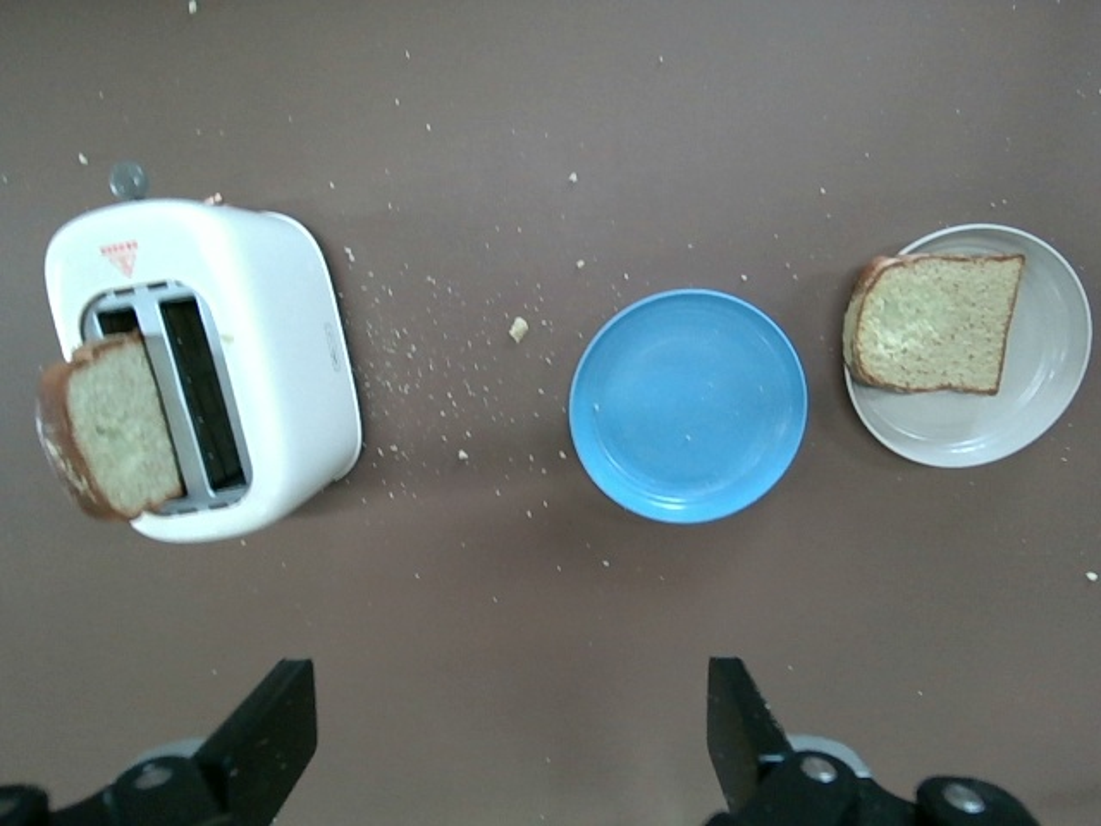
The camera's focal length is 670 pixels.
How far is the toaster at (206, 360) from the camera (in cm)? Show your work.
Physical size ≈ 21.4 cm
Edges: (167, 200), (249, 530)
Size in pixels = √((249 - 167)² + (530 - 200)²) = 340 px
Distance from the camera = focal length · physical size / size in pixels = 670 · 21.4 / 340 = 42.2 cm
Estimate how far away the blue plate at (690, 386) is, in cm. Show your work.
Physical size ≈ 19.6 cm
Edges: (570, 406), (805, 406)
Size in pixels = 805 - 570 = 235 px
Distance from the camera = focal length · physical size / size in pixels = 670 · 19.6 / 235 = 55.9 cm
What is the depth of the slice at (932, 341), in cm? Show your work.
Physical size ≈ 10.6 cm
Edges: (931, 390), (935, 256)
Size in pixels = √((935 - 931)² + (390 - 256)²) = 134 px
Distance from the camera = focal length · physical size / size in pixels = 670 · 10.6 / 134 = 53.0 cm
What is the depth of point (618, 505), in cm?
59.9
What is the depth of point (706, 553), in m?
0.60
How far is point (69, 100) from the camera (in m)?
0.54
